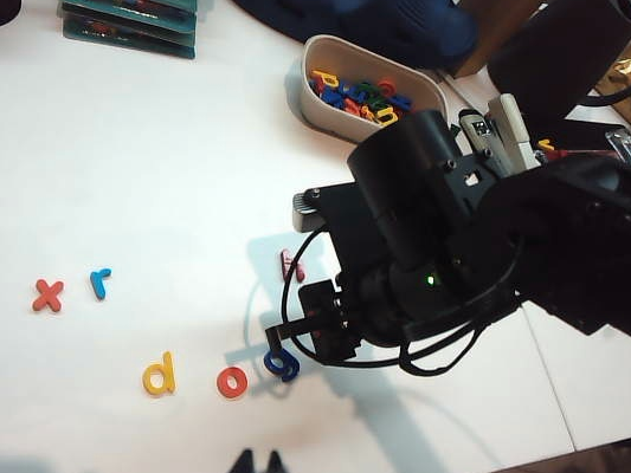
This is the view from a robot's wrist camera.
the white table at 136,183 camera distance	49.3 cm
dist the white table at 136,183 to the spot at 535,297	37.4 cm
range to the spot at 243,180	54.3 cm
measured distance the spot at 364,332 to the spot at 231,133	29.3 cm
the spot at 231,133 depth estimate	56.5 cm
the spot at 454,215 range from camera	26.3 cm
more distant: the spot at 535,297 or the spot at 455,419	the spot at 455,419
